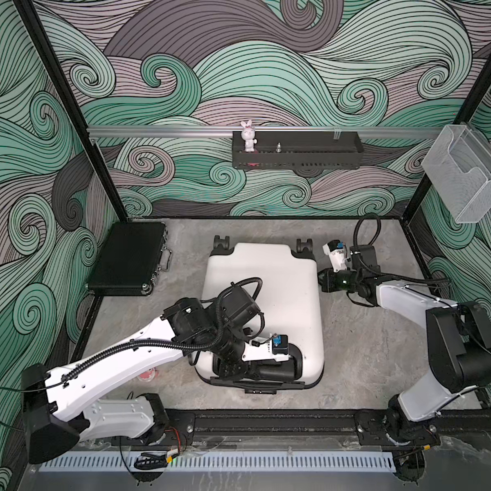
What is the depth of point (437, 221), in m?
1.079
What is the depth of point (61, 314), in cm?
87.9
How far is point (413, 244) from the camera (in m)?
1.217
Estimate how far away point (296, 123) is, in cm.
97.1
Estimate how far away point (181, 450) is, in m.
0.705
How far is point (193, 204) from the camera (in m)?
1.240
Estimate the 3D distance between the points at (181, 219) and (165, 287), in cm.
33.8
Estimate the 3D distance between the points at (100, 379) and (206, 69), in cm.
81.0
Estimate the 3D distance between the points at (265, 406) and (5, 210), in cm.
79.0
